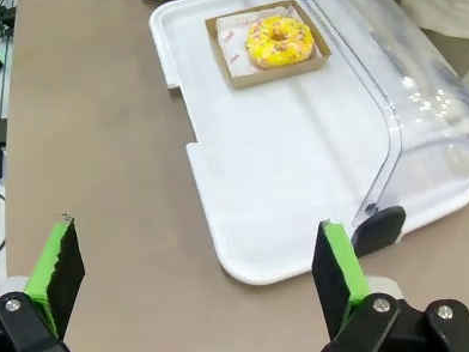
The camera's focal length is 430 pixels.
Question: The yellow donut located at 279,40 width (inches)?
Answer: Best guess: 3.6 in.

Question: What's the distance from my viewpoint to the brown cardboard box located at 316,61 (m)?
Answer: Approximately 0.557 m.

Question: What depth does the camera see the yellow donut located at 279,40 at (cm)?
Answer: 58.1 cm.

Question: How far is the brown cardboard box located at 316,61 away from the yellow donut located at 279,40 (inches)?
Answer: Best guess: 2.4 in.

